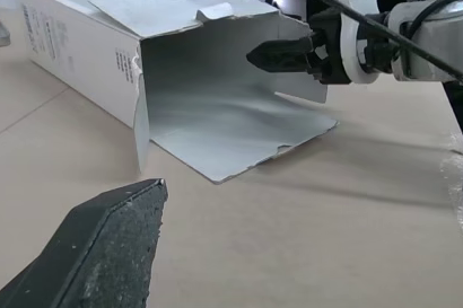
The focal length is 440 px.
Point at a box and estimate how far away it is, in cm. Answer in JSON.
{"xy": [195, 107], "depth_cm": 41.0}
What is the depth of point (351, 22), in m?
0.348
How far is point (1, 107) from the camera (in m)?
0.381
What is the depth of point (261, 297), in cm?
22.8
